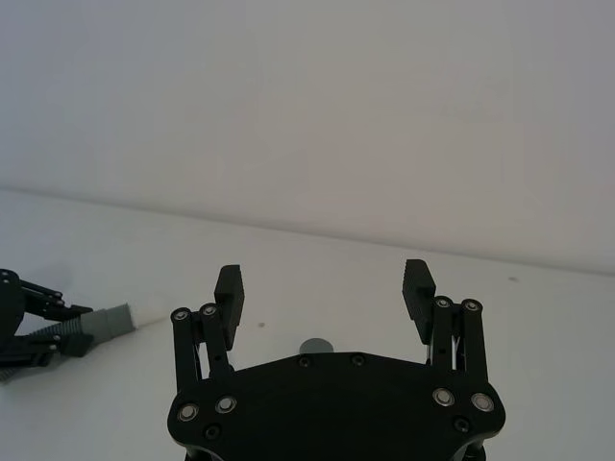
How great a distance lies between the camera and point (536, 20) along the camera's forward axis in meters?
0.367

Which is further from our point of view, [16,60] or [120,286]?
[16,60]

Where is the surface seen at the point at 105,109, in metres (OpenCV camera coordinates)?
(-0.285, -0.170, 0.523)

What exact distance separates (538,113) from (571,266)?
204 mm

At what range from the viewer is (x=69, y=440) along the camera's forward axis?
0.871 feet

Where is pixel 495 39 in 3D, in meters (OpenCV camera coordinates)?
(0.190, -0.195, 0.382)

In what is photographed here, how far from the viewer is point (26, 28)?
1.614 ft

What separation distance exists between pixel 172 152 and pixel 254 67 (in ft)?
0.570

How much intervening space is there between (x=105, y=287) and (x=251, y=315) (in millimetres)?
169

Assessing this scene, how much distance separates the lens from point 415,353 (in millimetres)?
340

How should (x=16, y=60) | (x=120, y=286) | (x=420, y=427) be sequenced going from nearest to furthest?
(x=420, y=427), (x=120, y=286), (x=16, y=60)

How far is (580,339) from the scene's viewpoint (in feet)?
1.188

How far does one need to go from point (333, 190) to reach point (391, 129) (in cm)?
10.8

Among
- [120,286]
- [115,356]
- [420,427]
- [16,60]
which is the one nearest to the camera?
[420,427]

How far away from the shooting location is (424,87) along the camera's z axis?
0.417m

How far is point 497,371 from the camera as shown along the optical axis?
326 millimetres

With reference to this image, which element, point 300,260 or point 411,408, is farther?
point 300,260

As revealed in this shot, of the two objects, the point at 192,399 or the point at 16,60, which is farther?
the point at 16,60

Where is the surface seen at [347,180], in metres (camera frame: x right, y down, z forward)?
(0.049, -0.065, 0.489)

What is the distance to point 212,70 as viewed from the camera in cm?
46.2

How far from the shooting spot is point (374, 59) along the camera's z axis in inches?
16.34

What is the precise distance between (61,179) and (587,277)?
0.762 m

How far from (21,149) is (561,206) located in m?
0.777
